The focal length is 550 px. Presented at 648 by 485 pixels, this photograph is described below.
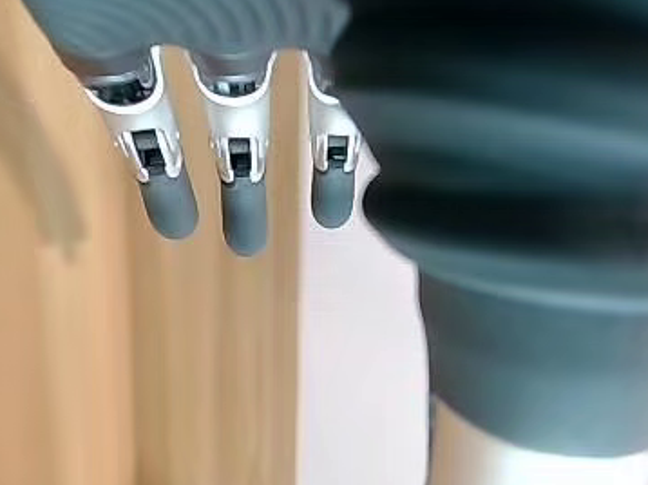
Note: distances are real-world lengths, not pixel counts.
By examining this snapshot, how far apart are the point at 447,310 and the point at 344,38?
0.101 feet

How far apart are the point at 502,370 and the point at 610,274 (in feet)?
0.048

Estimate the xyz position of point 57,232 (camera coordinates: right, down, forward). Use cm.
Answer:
(-6.8, -0.3, 13.7)

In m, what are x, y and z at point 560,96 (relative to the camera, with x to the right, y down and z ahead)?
(0.018, -0.011, 0.046)

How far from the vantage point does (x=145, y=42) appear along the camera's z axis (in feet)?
0.246

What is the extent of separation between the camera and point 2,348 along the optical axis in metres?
0.117

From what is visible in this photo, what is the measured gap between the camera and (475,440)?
2.49 inches

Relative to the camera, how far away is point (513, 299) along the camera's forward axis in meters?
0.054

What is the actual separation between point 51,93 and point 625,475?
0.134 metres

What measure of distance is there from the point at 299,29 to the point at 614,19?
4.1cm

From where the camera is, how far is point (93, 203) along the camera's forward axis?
157 mm

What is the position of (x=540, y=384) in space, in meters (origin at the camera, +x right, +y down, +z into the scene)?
(0.022, 0.015, 0.057)

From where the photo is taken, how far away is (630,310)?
51 mm

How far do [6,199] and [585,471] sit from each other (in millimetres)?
117

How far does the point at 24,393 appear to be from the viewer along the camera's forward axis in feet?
0.410

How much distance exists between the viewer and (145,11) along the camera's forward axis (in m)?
0.069

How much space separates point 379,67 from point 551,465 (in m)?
0.046

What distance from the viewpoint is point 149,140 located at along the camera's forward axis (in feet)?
0.410
